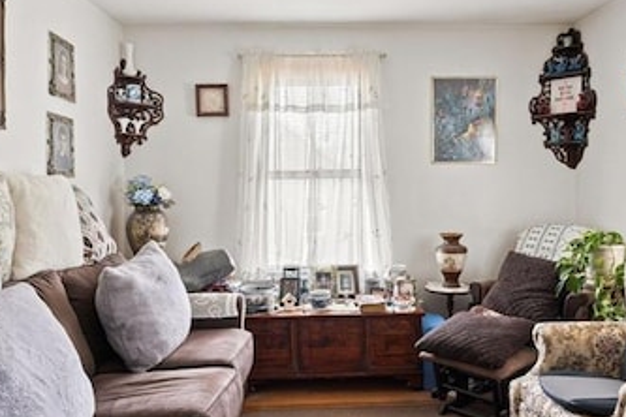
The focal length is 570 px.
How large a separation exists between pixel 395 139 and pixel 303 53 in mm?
902

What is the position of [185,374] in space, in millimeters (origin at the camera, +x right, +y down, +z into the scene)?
(-519, 677, 2382)

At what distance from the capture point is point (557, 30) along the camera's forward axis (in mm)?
4071

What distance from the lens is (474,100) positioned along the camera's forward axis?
4.12m

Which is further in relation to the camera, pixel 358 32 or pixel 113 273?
pixel 358 32

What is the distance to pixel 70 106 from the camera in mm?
3297

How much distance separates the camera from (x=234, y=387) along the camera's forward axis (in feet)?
8.03

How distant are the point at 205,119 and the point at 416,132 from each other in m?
1.52

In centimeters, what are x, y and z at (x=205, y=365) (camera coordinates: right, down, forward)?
(-47, 68, 255)

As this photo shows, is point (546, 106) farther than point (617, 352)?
Yes

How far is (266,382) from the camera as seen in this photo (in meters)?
3.76

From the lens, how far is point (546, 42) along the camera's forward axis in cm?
410

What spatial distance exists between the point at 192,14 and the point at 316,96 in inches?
39.0

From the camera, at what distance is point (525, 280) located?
3.47 metres

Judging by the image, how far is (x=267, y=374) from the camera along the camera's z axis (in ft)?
11.8

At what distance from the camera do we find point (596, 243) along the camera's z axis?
9.94ft

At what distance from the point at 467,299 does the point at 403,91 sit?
1.57 meters

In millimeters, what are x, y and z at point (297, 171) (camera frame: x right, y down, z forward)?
(-101, -264, 4055)

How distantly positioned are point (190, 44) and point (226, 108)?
0.52 meters

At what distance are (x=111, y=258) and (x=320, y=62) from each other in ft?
6.35
